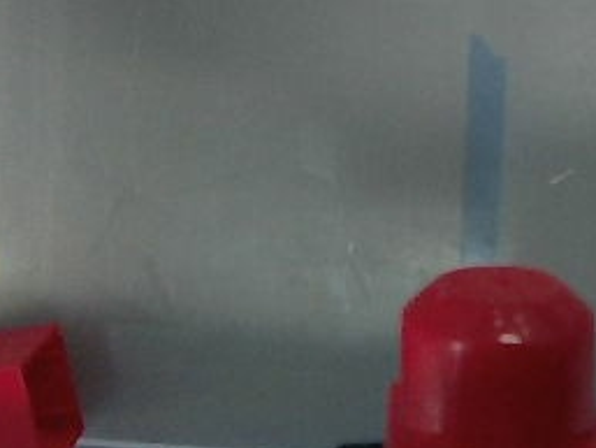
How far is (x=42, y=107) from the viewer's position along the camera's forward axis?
29.0 cm

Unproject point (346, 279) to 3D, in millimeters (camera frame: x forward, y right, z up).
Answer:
(292, 13, -15)

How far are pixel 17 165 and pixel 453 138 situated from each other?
11.5 centimetres

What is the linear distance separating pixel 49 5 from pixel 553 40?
0.13m

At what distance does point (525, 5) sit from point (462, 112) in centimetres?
3.2

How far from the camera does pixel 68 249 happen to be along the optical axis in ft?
0.98

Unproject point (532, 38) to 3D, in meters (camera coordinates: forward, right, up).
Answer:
(0.272, 0.061, 0.048)

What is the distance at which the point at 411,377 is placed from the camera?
5.94 inches

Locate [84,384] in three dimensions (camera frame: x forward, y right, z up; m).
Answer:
(0.306, -0.057, -0.043)

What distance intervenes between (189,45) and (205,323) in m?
0.07

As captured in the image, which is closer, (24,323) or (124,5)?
(124,5)

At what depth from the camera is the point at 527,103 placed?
10.85 inches

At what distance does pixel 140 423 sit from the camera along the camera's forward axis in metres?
0.31

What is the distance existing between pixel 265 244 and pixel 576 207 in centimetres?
8.4

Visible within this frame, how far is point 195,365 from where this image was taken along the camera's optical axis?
0.30 meters

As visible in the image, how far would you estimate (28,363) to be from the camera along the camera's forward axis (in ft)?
0.91

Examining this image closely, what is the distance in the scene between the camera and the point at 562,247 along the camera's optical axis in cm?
28.3

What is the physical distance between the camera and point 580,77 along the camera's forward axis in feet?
0.89

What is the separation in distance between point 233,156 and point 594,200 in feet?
0.32
